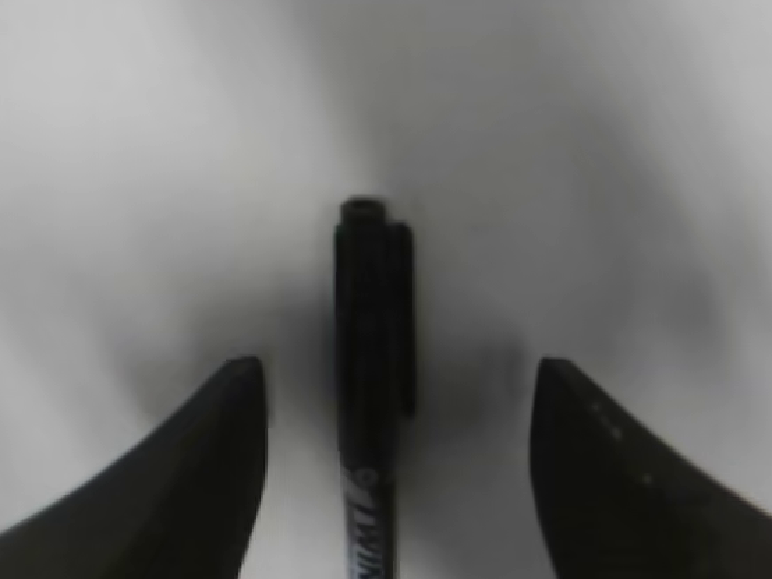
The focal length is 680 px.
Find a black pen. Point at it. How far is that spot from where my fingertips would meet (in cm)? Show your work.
Where the fingertips would meet: at (395, 405), depth ≈ 12.0 cm
Black pen: at (374, 246), depth ≈ 11.0 cm
Forward = object depth - fingertip depth = 11.0 - 12.0 = -1.0 cm
Right of the fingertips ≈ -0.4 cm
Down from the fingertips ≈ -2.8 cm
Total distance = √(forward² + right² + down²) = √((-1.0)² + (-0.4)² + (-2.8)²) = 3.0 cm
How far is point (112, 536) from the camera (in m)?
0.069
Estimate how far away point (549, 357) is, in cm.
11.7
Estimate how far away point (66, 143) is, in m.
0.112
